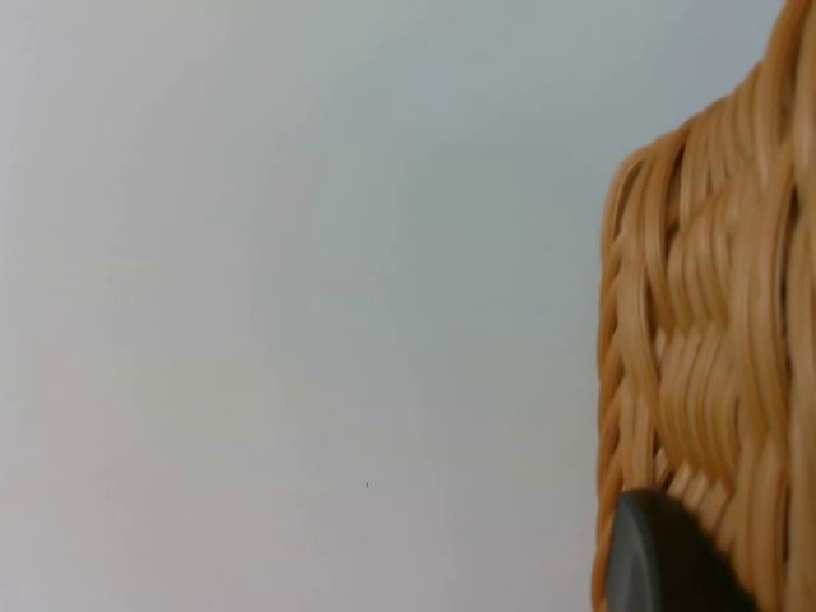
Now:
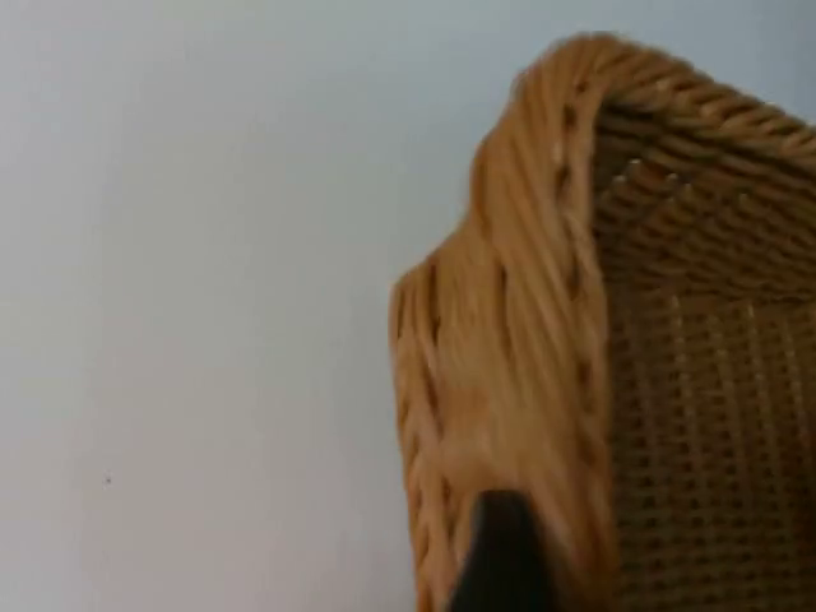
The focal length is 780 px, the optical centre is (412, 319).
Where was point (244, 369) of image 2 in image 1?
[453, 421]
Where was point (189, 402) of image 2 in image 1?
[414, 441]
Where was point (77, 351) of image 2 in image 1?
[345, 397]
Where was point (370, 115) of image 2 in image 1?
[559, 237]
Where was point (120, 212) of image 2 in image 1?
[379, 303]
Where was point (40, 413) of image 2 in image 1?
[319, 437]
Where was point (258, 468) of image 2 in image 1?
[459, 498]
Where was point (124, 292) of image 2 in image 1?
[377, 359]
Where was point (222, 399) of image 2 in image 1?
[437, 442]
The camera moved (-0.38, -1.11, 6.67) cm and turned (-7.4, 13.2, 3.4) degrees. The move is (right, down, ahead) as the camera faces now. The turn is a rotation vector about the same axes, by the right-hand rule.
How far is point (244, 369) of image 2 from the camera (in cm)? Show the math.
Same point in image 1: (453, 421)
Lens distortion: small
With the camera's turn undone = (453, 421) rotated by (7.4, -13.2, -3.4) degrees = (275, 323)
Parallax in y = 323 - 369 = -46 px
Pixels from centre = 323 - 319 = 4 px
Depth = (focal length * move down - pixels from centre * move ahead) / parallax = (780 * (-1.11) - 4 * 6.67) / (-46) = (-865.8 - 26.68) / (-46) = -892.48 / (-46) = 19.4 cm
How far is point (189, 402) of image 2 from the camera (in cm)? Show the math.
Same point in image 1: (414, 441)
Lens distortion: small
With the camera's turn undone = (414, 441) rotated by (7.4, -13.2, -3.4) degrees = (237, 346)
Parallax in y = 346 - 402 = -56 px
Pixels from centre = 346 - 319 = 27 px
Depth = (focal length * move down - pixels from centre * move ahead) / parallax = (780 * (-1.11) - 27 * 6.67) / (-56) = (-865.8 - 180.09) / (-56) = -1045.89 / (-56) = 18.7 cm
